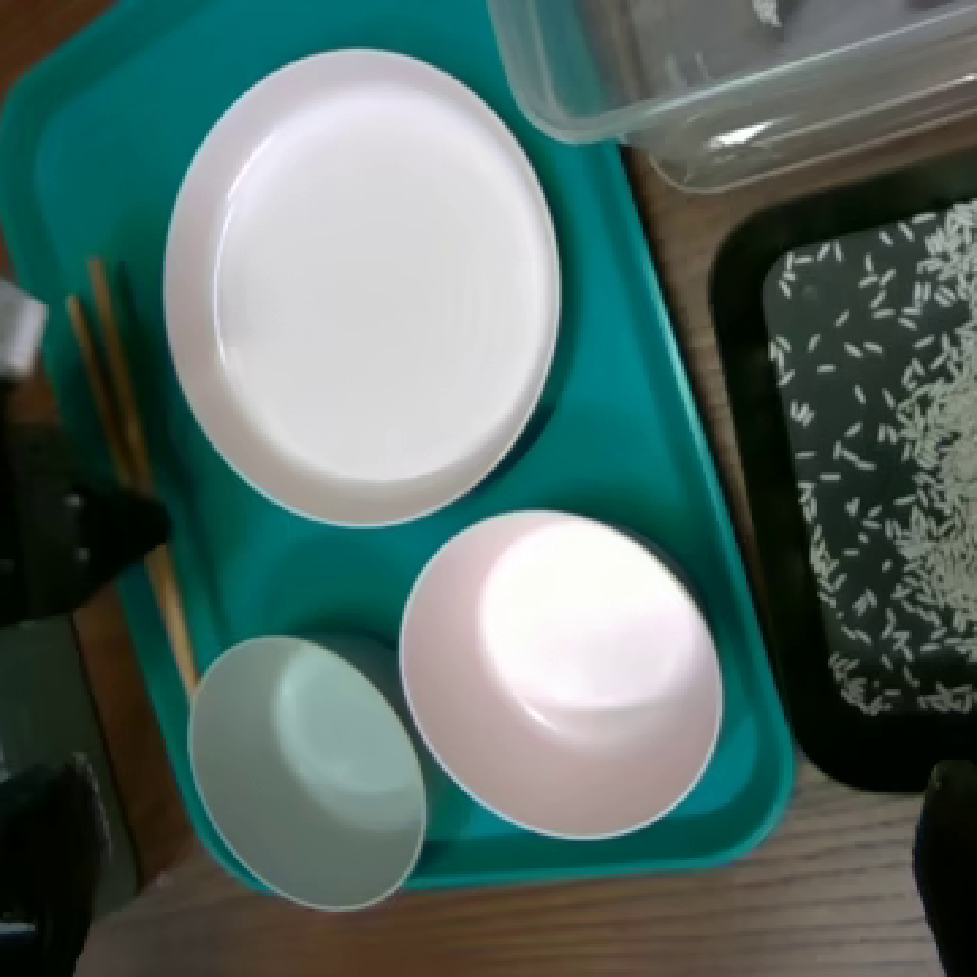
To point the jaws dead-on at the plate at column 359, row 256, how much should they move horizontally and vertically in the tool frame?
62 millimetres left and 6 millimetres up
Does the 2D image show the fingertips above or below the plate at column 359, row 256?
below
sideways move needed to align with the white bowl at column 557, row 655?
20 millimetres right
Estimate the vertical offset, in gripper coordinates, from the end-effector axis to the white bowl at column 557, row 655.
137 millimetres down
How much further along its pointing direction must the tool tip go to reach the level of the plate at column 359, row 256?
297 millimetres
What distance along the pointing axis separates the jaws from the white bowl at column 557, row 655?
220 millimetres
